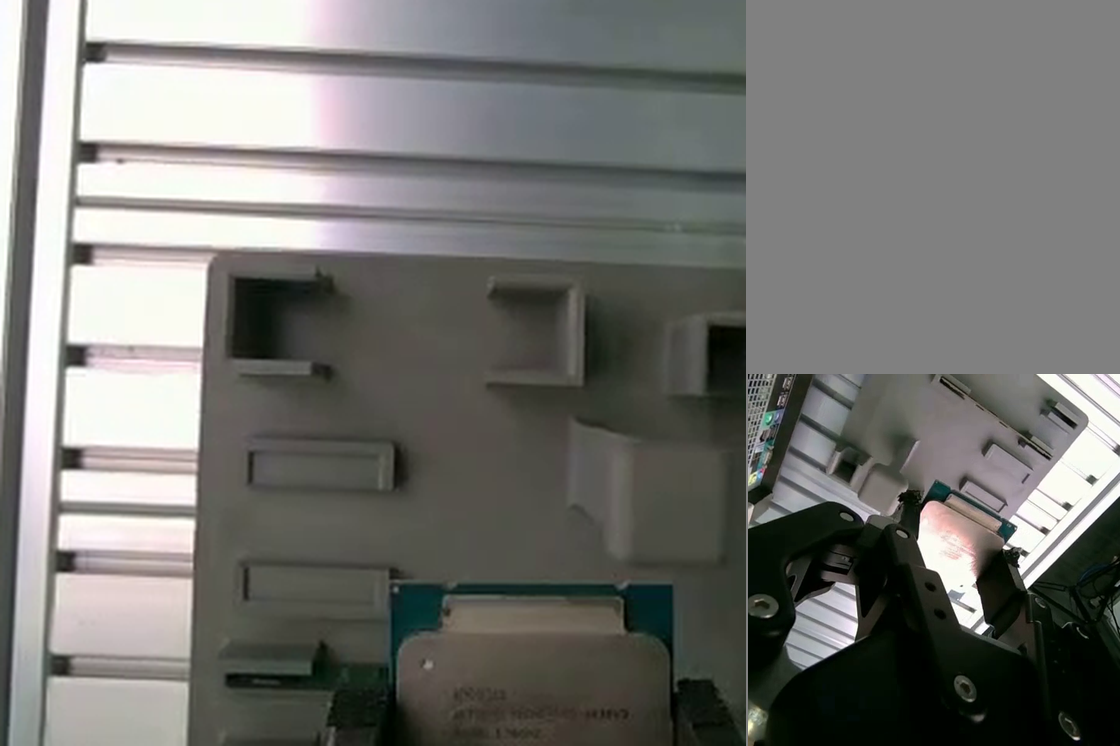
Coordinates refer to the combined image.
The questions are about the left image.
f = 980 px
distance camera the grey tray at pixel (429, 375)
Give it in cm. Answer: 37.4 centimeters.
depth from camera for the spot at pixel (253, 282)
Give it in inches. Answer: 14.3 inches.
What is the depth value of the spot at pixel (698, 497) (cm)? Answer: 22.9 centimeters.
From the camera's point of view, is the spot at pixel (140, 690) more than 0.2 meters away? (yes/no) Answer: Yes.
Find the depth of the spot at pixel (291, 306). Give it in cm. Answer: 37.9 centimeters.
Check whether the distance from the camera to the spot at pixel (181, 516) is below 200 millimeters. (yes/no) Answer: No.
